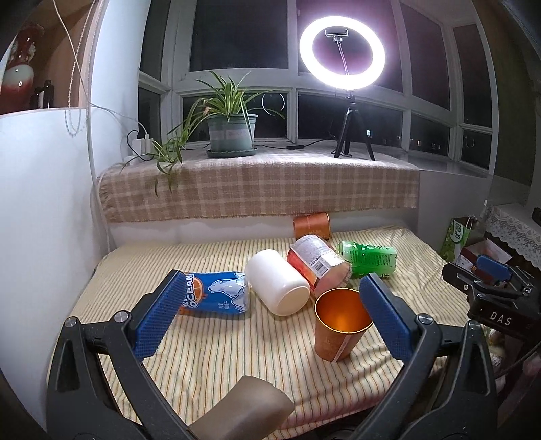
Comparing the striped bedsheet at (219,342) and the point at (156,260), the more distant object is the point at (156,260).
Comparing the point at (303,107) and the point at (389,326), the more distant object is the point at (303,107).
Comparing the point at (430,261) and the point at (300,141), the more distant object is the point at (300,141).
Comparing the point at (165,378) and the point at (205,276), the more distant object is the point at (205,276).
